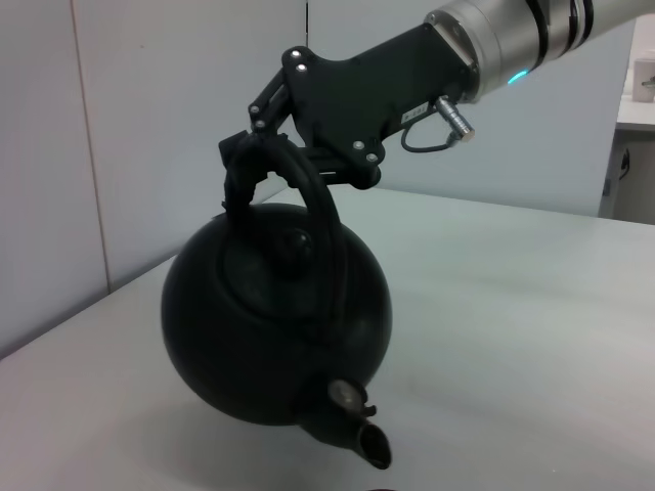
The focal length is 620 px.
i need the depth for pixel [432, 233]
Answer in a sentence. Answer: The range from the camera to pixel [432, 233] is 71.8 centimeters.
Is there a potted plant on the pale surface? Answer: No, there is no potted plant in view.
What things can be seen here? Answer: A dark kettle, a robot arm with a black gripper and a short cable, a pale tabletop, and pale walls or panels are in view.
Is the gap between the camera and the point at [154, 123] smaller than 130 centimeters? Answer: yes
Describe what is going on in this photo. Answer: A robot arm with a black gripper is holding a dark kettle by its handle. The kettle is tilted so its spout points downward over a pale, mostly empty surface. Pale walls or panels stand behind it.
